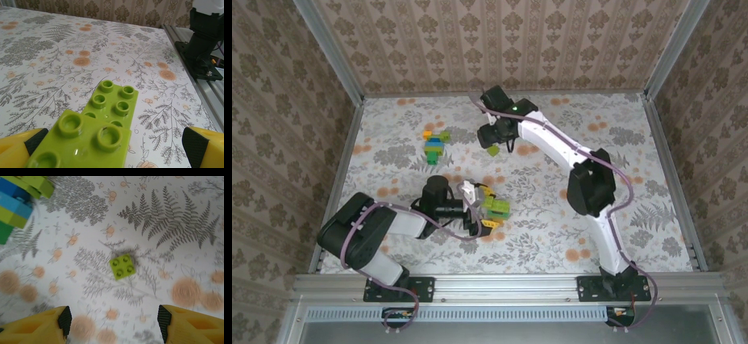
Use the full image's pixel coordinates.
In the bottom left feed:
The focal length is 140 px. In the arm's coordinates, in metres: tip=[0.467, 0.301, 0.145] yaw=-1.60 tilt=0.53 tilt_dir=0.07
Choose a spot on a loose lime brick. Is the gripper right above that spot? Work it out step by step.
Loose lime brick: at (122, 266)
Going straight down, the gripper lands at: (118, 289)
Error right in the picture ≈ 0.007 m
Error up in the picture ≈ 0.035 m
Picture right, in the arm's axes = (cos(yaw), sin(yaw)) = (cos(-1.60), sin(-1.60)) = (-0.029, -1.000)
Picture up, in the arm's axes = (-sin(yaw), cos(yaw)) = (1.000, -0.029)
Move = error right × picture right + error up × picture up = 0.007 × (-0.029, -1.000) + 0.035 × (1.000, -0.029) = (0.035, -0.008) m
Target = tip + move = (0.467, 0.301) + (0.035, -0.008) = (0.502, 0.293) m
Length of the move = √(0.035² + (-0.008)²) = 0.036 m
Lined up (within 0.02 m)? 0.036 ≥ 0.02, so no
